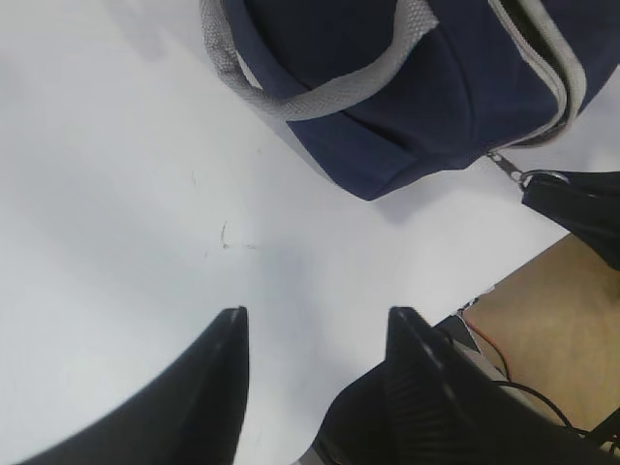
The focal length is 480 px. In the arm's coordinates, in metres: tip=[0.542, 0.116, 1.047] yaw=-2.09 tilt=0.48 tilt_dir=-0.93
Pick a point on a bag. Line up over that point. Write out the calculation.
Bag: pixel (387, 98)
Going straight down, the gripper lands at: (248, 279)
Offset right in the image: about 0.051 m
Offset up in the image: about 0.094 m
Image right, in the arm's axes = (cos(yaw), sin(yaw)) = (cos(-2.09), sin(-2.09)) = (-0.496, -0.868)
Image up, in the arm's axes = (-sin(yaw), cos(yaw)) = (0.868, -0.496)
Move = offset right * image right + offset up * image up = 0.051 * (-0.496, -0.868) + 0.094 * (0.868, -0.496) = (0.056, -0.091) m
New position = tip + move = (0.542, 0.116) + (0.056, -0.091) = (0.598, 0.025) m
Distance to move = sqrt(0.056^2 + (-0.091)^2) = 0.107 m
Lined up already (within 0.02 m)? 0.107 >= 0.02, so no
